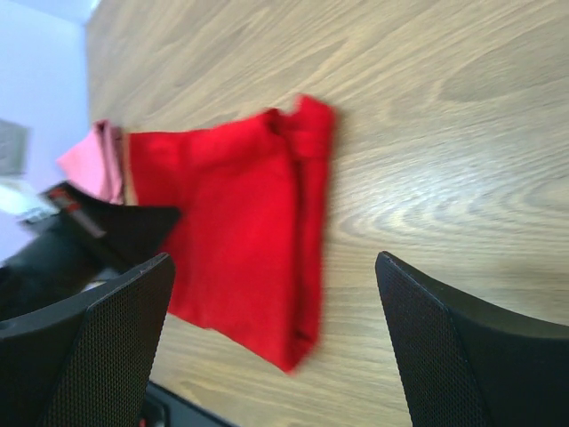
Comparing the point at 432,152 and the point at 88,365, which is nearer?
the point at 88,365

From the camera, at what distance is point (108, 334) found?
96 millimetres

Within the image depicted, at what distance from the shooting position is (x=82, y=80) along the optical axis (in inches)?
31.46

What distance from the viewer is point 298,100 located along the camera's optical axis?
286 mm

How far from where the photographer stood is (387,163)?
0.229 m

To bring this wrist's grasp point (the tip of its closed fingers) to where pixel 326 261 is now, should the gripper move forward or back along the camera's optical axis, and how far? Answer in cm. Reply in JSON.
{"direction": "forward", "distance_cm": 11.7}

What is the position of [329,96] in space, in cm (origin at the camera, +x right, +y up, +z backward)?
(3.2, 9.0, -26.4)

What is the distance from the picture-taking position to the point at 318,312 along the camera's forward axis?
0.270 meters

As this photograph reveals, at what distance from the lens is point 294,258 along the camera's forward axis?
0.274 m

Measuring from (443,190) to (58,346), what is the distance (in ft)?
0.639

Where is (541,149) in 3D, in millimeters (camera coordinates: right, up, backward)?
(124, 32, -168)

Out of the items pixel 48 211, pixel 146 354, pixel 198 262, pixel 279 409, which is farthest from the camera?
pixel 198 262

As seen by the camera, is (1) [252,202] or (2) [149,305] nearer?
(2) [149,305]

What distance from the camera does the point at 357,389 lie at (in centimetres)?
24.6

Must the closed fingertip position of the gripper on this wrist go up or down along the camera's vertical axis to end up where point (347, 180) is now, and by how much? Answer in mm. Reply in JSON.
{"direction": "up", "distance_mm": 45}

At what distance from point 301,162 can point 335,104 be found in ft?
0.164

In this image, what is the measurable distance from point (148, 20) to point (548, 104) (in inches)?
21.18

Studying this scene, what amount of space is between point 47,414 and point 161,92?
47.3 centimetres

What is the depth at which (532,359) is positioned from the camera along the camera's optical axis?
0.182 ft

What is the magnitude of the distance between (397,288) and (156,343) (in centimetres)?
9.1

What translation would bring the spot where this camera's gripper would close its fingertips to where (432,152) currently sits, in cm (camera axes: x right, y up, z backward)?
(9.3, 5.7, -5.8)

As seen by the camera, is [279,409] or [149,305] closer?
[149,305]

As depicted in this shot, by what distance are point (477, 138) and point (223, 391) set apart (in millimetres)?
338

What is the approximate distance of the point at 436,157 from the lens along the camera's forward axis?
8.10 inches

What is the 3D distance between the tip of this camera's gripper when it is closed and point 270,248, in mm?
142

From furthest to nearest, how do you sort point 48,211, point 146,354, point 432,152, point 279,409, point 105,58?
1. point 105,58
2. point 279,409
3. point 48,211
4. point 432,152
5. point 146,354

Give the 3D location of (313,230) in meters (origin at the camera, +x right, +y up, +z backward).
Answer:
(0.020, -0.012, -0.267)
